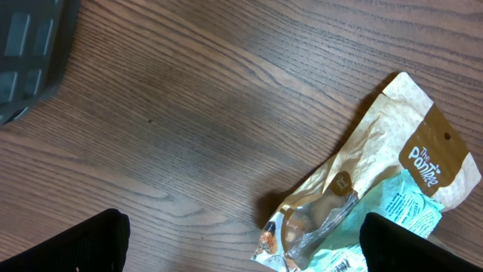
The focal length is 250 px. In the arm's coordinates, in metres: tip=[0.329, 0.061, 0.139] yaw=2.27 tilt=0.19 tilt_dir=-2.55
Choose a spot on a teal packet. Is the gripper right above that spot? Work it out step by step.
Teal packet: pixel (396, 199)
Where the gripper would land: (238, 132)
Gap right in the image ~ 0.129 m
Gap up in the image ~ -0.042 m
Image right, in the arm's axes = (cos(yaw), sin(yaw)) = (cos(2.27), sin(2.27)) = (-0.644, 0.765)
Image up, in the arm's axes = (-sin(yaw), cos(yaw)) = (-0.765, -0.644)
Move = gap right * image right + gap up * image up = 0.129 * (-0.644, 0.765) + (-0.042) * (-0.765, -0.644) = (-0.051, 0.126) m
New position = tip + move = (0.329, 0.061) + (-0.051, 0.126) = (0.278, 0.187) m
Length of the move = sqrt((-0.051)**2 + 0.126**2) = 0.136 m
Lined up (within 0.02 m)? 0.136 >= 0.02, so no
